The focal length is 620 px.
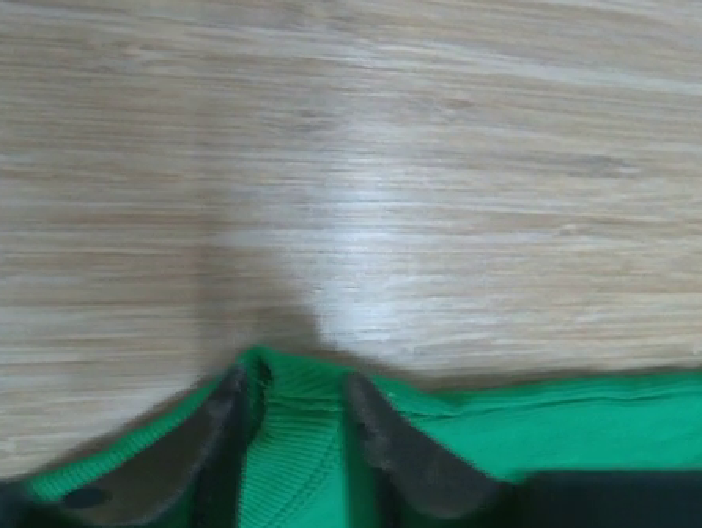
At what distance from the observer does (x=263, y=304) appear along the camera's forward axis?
0.499 ft

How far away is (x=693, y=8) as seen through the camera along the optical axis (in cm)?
16.6

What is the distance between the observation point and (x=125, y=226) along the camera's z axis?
135 millimetres

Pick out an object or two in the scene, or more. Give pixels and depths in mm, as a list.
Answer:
- ribbed green hem [279,520]: 167 mm

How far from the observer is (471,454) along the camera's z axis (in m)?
0.184

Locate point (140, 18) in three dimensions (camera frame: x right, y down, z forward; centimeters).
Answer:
(-4.2, -4.9, 12.4)

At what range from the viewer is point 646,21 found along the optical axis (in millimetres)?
162

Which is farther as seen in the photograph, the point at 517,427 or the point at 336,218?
the point at 517,427

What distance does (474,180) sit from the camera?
160 millimetres

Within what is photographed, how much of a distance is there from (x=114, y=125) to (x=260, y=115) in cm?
3.1

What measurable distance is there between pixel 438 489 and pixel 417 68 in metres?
0.101

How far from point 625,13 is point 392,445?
0.126 meters

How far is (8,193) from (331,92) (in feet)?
0.239

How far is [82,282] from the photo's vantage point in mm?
136

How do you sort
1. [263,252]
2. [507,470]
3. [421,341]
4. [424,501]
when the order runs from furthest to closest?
[507,470] → [421,341] → [263,252] → [424,501]

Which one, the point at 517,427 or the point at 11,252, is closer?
the point at 11,252

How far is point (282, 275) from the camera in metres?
0.151

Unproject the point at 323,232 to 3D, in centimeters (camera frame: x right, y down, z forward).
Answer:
(-0.7, -0.7, 15.1)
